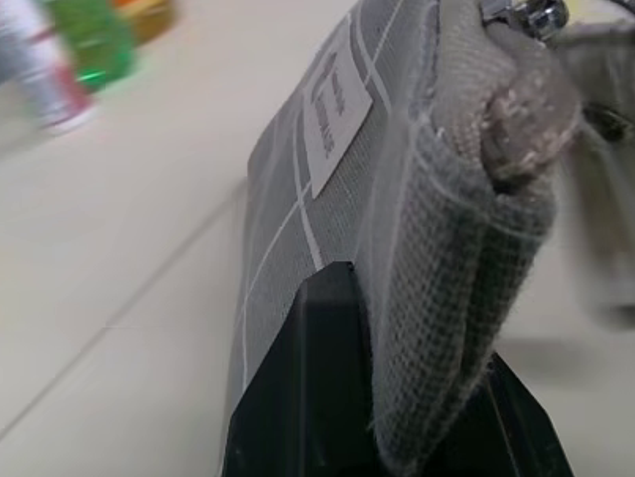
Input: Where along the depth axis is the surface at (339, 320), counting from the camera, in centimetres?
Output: 7.1
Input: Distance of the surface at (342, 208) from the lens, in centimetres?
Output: 12.2
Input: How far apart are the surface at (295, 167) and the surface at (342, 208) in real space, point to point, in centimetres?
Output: 3.4
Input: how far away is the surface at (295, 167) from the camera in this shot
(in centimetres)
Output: 15.2
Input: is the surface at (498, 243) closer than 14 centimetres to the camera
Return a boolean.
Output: true
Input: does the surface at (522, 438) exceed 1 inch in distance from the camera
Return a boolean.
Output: true
